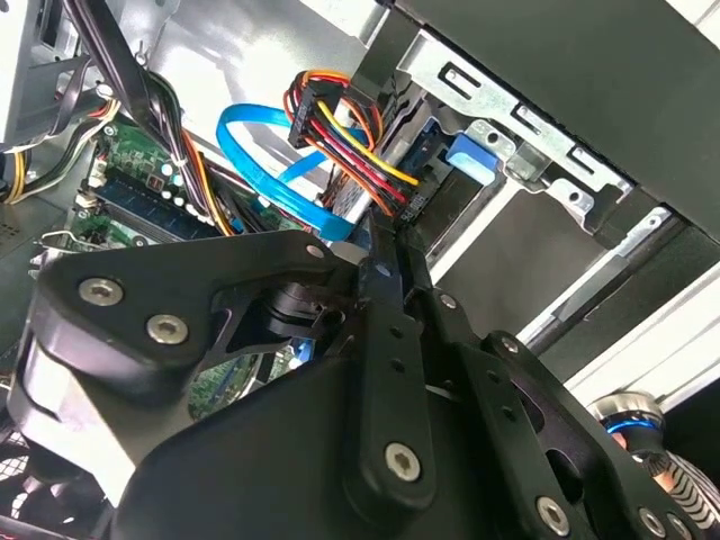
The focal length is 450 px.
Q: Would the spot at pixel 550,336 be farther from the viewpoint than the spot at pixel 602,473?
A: yes
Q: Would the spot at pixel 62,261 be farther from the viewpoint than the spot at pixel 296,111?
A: no
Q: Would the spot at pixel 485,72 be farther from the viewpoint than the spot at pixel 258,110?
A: no
